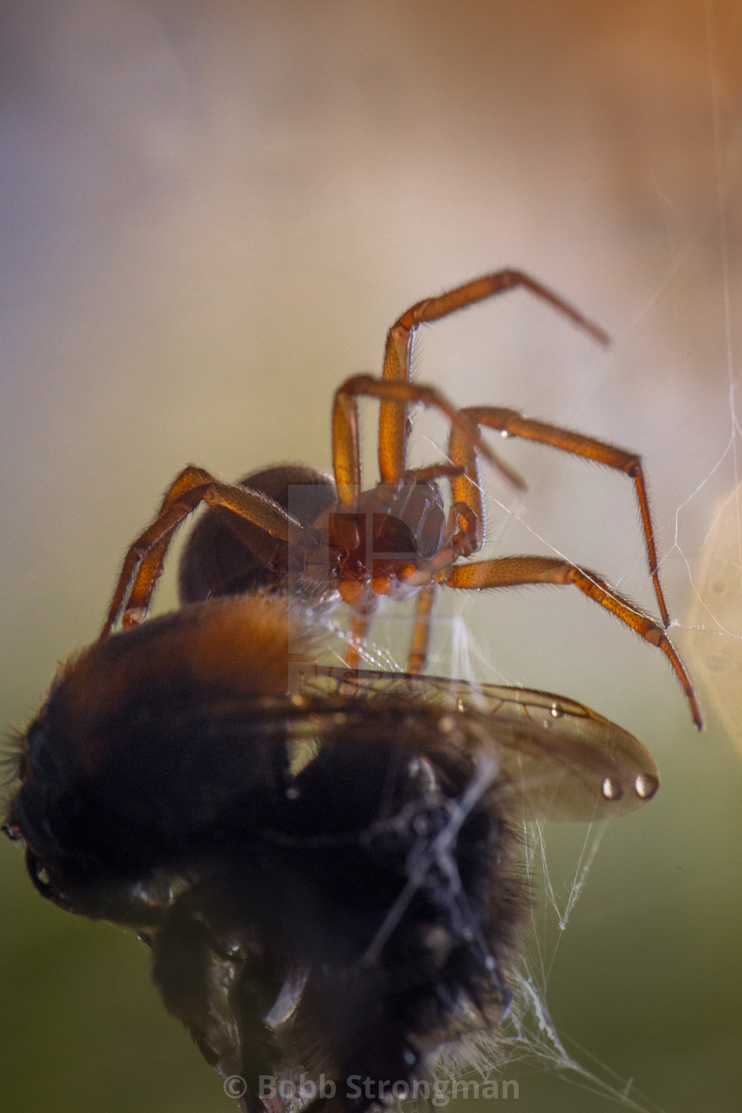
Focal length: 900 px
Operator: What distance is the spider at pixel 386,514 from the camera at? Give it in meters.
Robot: 0.025 meters.
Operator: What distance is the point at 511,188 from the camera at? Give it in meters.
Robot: 0.026 meters.
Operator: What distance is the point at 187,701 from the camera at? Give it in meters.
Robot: 0.010 meters.
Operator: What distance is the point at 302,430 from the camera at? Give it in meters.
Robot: 0.029 meters.
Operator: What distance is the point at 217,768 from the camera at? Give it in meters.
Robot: 0.010 meters.
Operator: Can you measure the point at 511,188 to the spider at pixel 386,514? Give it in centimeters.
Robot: 1.0 centimeters.
